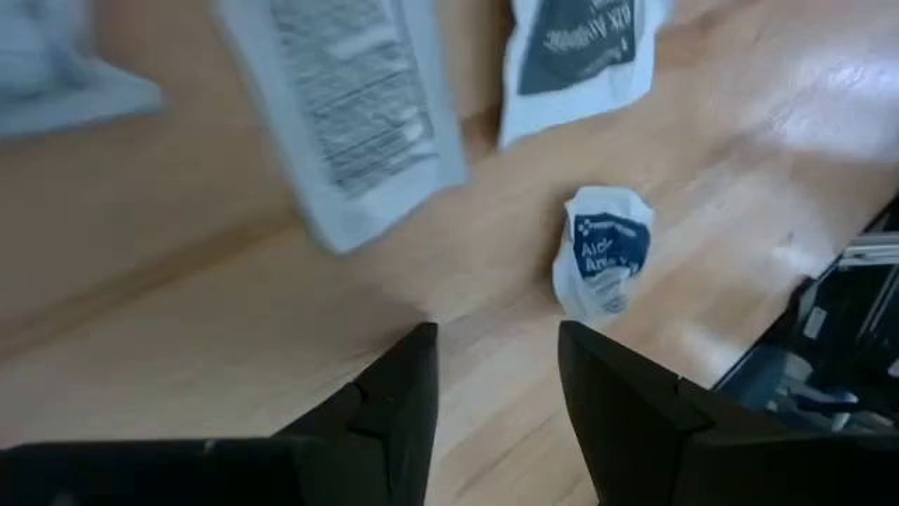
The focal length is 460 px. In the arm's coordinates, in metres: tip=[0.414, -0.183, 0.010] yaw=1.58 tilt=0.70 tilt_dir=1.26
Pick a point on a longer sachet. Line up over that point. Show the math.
Longer sachet: pixel (357, 114)
Spot straight below the gripper: (473, 319)
Offset right in the picture: about -0.024 m
Offset up in the picture: about 0.055 m
Picture right, in the arm's axes = (cos(yaw), sin(yaw)) = (cos(1.58), sin(1.58)) = (-0.009, 1.000)
Picture up, in the arm's axes = (-sin(yaw), cos(yaw)) = (-1.000, -0.009)
Move = offset right * picture right + offset up * picture up = -0.024 * (-0.009, 1.000) + 0.055 * (-1.000, -0.009) = (-0.055, -0.024) m
New position = tip + move = (0.414, -0.183) + (-0.055, -0.024) = (0.359, -0.207) m
Distance to move = sqrt((-0.055)^2 + (-0.024)^2) = 0.060 m
Already lined up (within 0.02 m)? 0.060 >= 0.02, so no
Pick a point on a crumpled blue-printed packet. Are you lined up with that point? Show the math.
Crumpled blue-printed packet: pixel (606, 253)
Spot straight below the gripper: (473, 319)
Offset right in the picture: about 0.042 m
Offset up in the picture: about 0.008 m
Picture right, in the arm's axes = (cos(yaw), sin(yaw)) = (cos(1.58), sin(1.58)) = (-0.009, 1.000)
Picture up, in the arm's axes = (-sin(yaw), cos(yaw)) = (-1.000, -0.009)
Move = offset right * picture right + offset up * picture up = 0.042 * (-0.009, 1.000) + 0.008 * (-1.000, -0.009) = (-0.008, 0.042) m
New position = tip + move = (0.414, -0.183) + (-0.008, 0.042) = (0.406, -0.141) m
Distance to move = sqrt((-0.008)^2 + 0.042^2) = 0.043 m
Lined up (within 0.02 m)? 0.043 >= 0.02, so no
